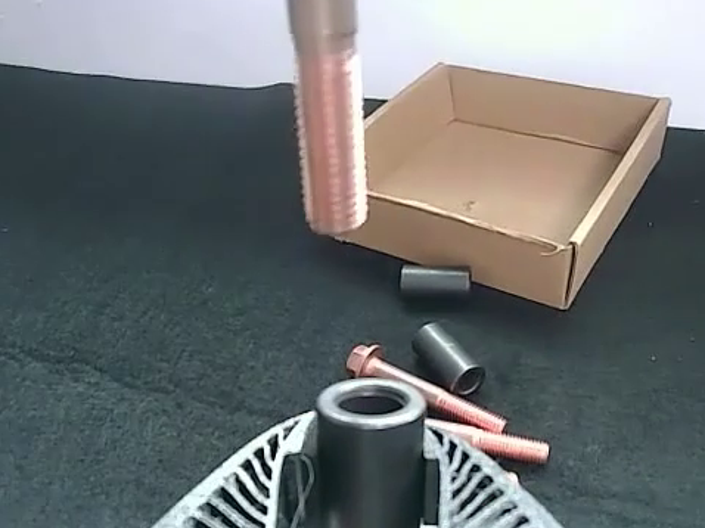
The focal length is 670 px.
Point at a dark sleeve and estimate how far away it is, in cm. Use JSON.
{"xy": [369, 490], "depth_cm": 12.0}
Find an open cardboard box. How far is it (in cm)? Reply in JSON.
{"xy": [475, 248], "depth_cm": 33.9}
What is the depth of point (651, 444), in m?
0.286
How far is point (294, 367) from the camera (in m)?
0.324
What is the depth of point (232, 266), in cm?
39.2
